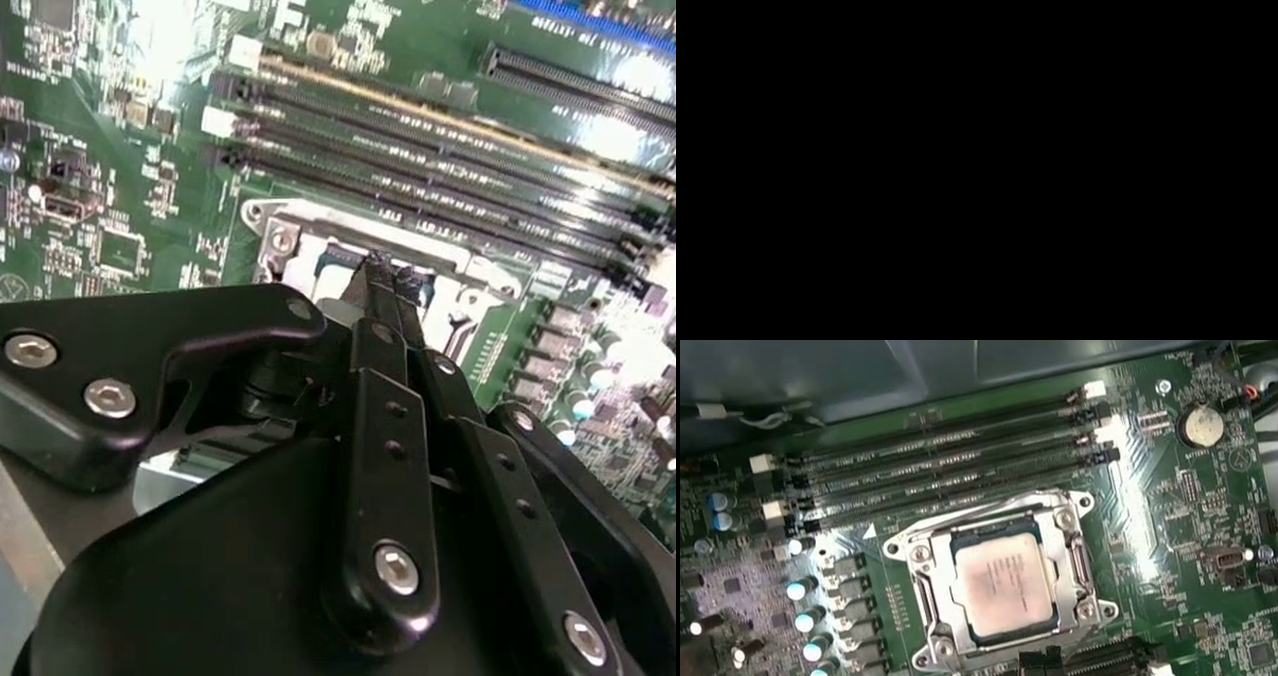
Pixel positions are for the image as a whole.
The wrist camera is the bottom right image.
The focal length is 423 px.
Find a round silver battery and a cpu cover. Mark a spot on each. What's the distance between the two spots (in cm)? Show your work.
Round silver battery: at (1200, 426), depth ≈ 20.5 cm
Cpu cover: at (1079, 563), depth ≈ 20.1 cm
Difference across the image ≈ 8.9 cm
Depth difference = 20.5 − 20.1 = 0.4 cm
Distance = √(difference across the image² + depth difference²) = √(8.9² + 0.4²) = 8.9 cm
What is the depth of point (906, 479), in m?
0.196
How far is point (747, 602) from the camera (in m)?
0.192
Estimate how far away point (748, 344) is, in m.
0.108
